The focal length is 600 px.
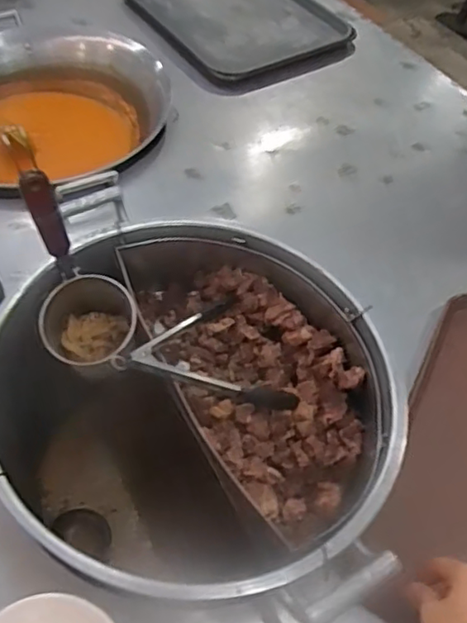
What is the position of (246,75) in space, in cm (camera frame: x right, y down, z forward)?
(2.4, -46.7, 120.6)

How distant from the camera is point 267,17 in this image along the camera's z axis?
4.391ft

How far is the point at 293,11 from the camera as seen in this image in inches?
53.63

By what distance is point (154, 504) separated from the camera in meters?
0.906

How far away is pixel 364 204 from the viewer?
0.975m

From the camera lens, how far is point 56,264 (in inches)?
30.46

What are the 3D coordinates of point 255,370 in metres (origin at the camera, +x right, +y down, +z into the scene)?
(0.029, 0.081, 0.824)

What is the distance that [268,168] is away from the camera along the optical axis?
1.040m

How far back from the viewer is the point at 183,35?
4.028 ft

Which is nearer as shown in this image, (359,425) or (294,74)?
(359,425)

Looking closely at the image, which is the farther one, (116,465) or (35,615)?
(116,465)

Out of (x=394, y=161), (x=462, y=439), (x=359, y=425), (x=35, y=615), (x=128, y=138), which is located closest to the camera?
(x=35, y=615)

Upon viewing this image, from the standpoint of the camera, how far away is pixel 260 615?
595 millimetres

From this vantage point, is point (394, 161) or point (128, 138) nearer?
point (394, 161)

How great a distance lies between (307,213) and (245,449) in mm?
417

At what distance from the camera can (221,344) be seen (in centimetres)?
84.3

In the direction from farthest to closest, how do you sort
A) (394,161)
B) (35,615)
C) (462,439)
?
(394,161) → (462,439) → (35,615)

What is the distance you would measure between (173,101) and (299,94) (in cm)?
25.0

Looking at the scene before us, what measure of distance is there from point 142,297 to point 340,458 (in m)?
0.369

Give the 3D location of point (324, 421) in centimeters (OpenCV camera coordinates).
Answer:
(11.0, 13.6, 74.8)

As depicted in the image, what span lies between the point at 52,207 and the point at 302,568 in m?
0.443

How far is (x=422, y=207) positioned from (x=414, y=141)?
19.3cm

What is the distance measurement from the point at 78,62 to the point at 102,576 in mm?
1079
